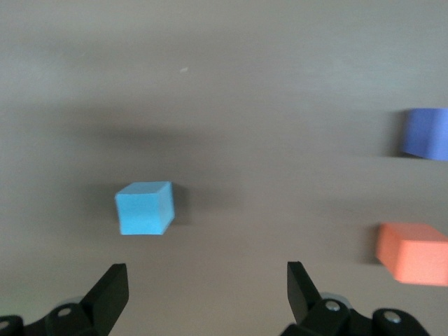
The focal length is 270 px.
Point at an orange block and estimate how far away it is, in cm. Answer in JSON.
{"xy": [411, 248], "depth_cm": 34.4}
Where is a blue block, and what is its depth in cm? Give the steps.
Pixel: (145, 203)
Endpoints: (116, 209), (174, 207)
Size in the image = √((174 - 116)² + (209 - 207)²) = 58 px
Actual size ≈ 8.4 cm
Depth = focal length × actual size / size in the image = 270 × 8.4 / 58 = 39.1 cm
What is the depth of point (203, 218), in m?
0.421
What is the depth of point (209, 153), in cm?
39.6
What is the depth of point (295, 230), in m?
0.411
